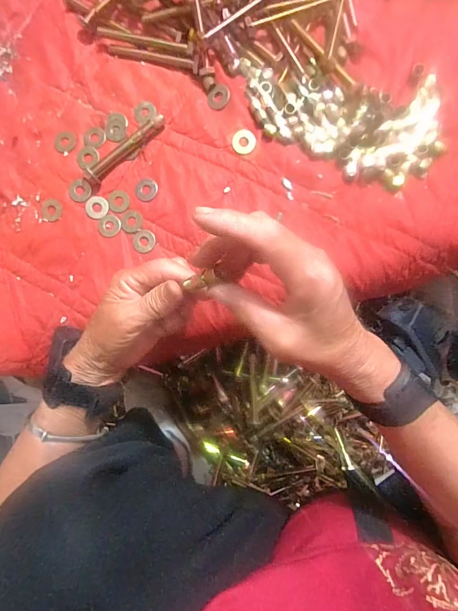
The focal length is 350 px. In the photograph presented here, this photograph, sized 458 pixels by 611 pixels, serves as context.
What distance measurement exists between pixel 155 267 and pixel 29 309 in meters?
0.189

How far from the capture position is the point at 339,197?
357mm

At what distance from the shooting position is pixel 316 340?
213 millimetres

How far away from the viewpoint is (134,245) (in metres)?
0.369

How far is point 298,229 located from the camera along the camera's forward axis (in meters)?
0.364

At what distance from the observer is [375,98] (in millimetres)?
347

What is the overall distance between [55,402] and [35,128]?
29.6 centimetres

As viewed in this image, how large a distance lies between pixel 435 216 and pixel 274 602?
35.9 centimetres

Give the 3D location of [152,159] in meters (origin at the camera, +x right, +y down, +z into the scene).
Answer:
(-0.083, -0.158, 0.374)

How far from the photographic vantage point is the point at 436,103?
0.348 metres

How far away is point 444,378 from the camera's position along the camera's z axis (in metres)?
0.560

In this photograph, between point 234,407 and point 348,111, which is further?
point 234,407

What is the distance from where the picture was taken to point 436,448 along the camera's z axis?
9.84 inches

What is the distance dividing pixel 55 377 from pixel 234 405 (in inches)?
11.64

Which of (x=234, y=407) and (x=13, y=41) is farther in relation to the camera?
(x=234, y=407)

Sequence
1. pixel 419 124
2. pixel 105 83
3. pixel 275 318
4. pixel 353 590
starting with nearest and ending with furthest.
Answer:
pixel 275 318 → pixel 353 590 → pixel 419 124 → pixel 105 83

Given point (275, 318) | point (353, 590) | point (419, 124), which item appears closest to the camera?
point (275, 318)

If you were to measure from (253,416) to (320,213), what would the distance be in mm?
301

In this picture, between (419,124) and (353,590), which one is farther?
(419,124)

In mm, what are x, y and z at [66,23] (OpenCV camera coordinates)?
(-179, -310, 381)

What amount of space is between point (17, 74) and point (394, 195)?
17.10 inches

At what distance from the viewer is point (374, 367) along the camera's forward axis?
0.766 ft

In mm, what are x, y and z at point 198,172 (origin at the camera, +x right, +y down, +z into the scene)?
(-33, -141, 367)
